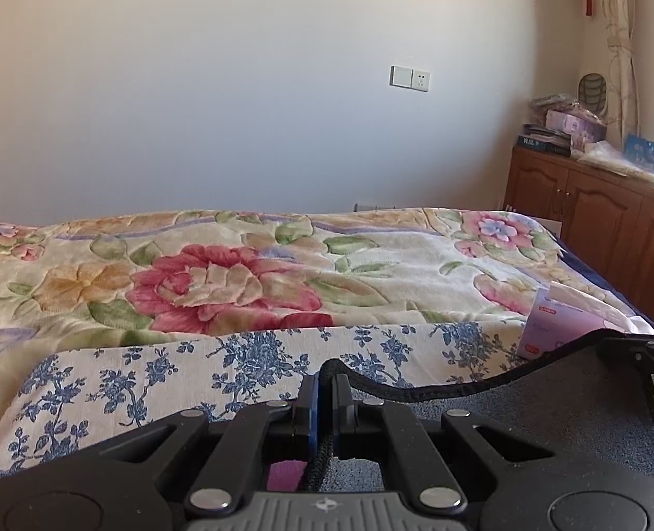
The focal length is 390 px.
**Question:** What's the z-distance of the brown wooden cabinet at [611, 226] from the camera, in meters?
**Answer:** 1.14

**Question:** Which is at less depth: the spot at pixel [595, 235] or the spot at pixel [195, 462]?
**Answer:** spot at pixel [195, 462]

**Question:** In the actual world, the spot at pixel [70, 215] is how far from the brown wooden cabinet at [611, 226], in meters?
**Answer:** 2.10

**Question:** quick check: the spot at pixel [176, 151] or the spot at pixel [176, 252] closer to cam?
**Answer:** spot at pixel [176, 252]

